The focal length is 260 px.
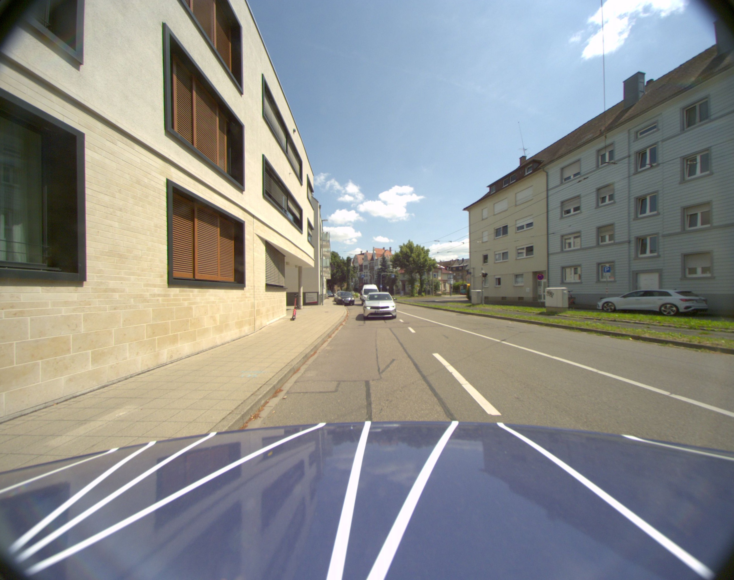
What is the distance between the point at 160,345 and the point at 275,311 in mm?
6969

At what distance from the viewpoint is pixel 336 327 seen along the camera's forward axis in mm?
11308

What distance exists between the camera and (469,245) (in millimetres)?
37226

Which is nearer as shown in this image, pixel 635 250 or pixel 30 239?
pixel 30 239

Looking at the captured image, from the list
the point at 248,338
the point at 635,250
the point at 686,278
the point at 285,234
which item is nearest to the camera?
the point at 248,338

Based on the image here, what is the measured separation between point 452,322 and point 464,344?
578cm

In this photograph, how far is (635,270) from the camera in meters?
18.6

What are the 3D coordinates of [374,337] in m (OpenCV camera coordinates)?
(0.22, 1.58, 9.18)

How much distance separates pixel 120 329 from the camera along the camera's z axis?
4.13 metres

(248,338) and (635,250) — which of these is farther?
(635,250)

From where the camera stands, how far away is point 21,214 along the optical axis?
3.46 m

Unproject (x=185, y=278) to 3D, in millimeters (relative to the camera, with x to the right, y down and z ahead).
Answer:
(-4144, -330, 5843)

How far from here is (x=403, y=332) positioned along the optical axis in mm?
10223

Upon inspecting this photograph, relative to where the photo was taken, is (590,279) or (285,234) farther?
(590,279)

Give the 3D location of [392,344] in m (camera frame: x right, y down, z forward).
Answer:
(0.76, 1.63, 8.10)

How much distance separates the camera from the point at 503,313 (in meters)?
18.3

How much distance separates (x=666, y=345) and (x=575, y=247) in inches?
806

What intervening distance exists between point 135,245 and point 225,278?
2.96 metres

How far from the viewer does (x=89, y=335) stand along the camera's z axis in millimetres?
3695

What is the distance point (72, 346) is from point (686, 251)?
1064 inches

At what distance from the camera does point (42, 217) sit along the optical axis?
3442mm

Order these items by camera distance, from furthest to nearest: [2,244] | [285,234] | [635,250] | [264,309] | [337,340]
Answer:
[635,250], [285,234], [264,309], [337,340], [2,244]

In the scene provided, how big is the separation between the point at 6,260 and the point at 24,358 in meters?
1.36
